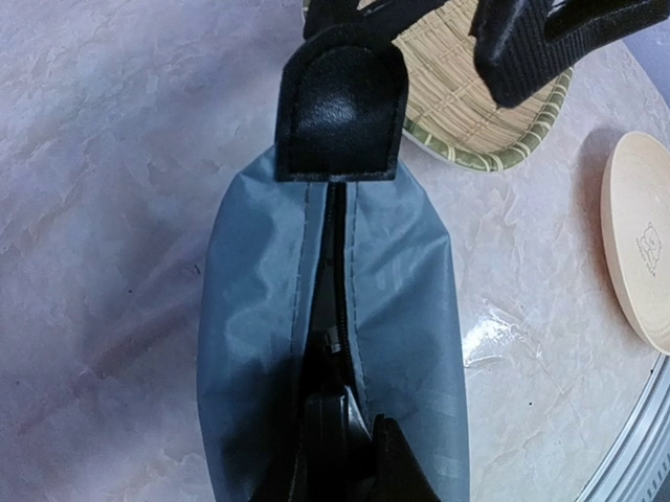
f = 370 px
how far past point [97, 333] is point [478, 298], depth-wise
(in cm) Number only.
4.7
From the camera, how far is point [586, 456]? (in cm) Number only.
20.3
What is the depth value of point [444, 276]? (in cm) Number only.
10.8
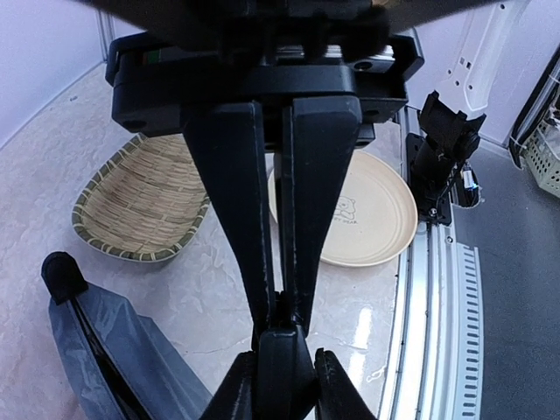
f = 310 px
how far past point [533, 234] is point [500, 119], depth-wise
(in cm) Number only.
12.6
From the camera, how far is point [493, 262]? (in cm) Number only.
37.3
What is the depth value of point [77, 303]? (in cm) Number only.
19.3
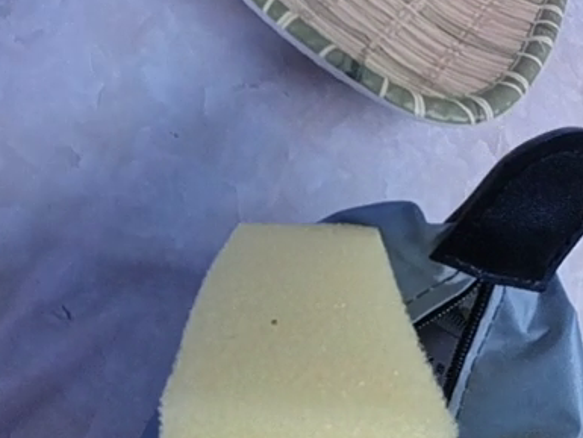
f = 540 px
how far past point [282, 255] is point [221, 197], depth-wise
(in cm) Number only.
9.3
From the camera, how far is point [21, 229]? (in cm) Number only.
16.7
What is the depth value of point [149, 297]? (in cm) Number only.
17.5
